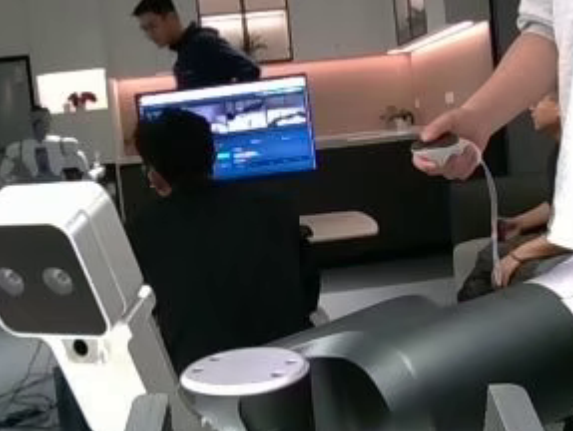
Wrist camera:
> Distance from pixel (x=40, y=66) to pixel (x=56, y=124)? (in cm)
49 centimetres
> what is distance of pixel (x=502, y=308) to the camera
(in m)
0.44 metres
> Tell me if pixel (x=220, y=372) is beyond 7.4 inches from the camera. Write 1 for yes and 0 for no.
1
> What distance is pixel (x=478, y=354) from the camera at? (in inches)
16 inches
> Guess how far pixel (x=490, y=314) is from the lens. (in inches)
17 inches
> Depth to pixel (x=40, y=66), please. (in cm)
633 centimetres
